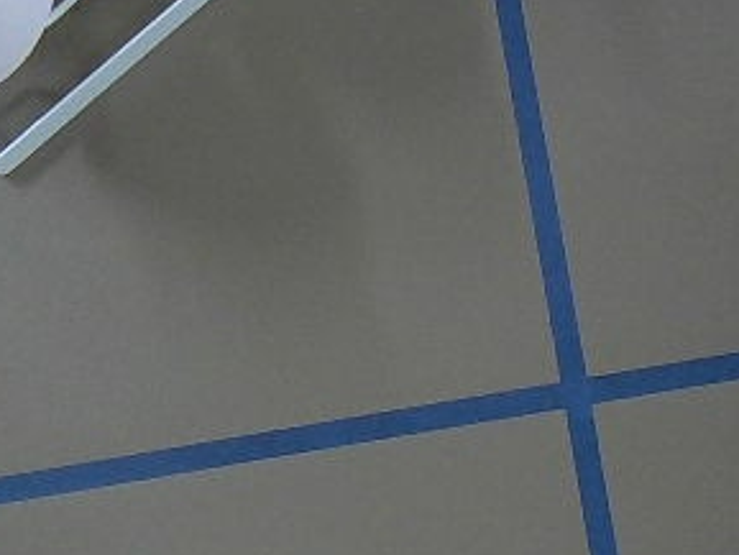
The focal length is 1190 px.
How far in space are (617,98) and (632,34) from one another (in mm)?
26

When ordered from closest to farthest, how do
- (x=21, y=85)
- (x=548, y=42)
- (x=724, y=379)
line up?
(x=724, y=379)
(x=548, y=42)
(x=21, y=85)

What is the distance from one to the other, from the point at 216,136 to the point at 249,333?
7.8 centimetres

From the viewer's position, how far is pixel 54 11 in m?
0.481

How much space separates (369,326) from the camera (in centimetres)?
45.2

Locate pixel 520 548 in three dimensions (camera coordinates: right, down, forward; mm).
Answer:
(55, 100, 431)

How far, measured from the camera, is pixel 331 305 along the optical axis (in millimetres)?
456

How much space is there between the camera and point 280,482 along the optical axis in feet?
1.474

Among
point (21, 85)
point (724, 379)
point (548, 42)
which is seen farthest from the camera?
point (21, 85)

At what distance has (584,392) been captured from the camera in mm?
435

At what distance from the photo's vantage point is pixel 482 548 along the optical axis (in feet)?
1.422

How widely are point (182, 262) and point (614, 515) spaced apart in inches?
7.48

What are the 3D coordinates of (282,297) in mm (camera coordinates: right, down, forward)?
(-33, 8, 459)

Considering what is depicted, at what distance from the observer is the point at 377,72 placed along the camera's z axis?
1.527 feet

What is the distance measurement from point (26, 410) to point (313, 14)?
0.617 feet

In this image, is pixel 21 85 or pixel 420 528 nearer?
pixel 420 528

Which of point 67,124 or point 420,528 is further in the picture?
point 67,124

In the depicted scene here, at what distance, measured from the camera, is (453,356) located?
445 mm

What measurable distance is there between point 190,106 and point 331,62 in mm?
57

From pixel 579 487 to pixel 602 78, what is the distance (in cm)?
15.6

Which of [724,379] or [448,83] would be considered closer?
[724,379]

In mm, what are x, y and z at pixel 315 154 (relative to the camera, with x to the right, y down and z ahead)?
(-20, -47, 465)

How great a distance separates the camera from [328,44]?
18.49 inches
